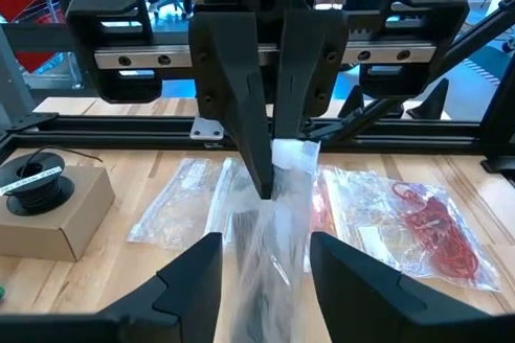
Operator: From the tips of the fingers, how far is it to the small cardboard box at pixel (46, 235)?
A. 30.6cm
B. 15.9cm
Robot: A
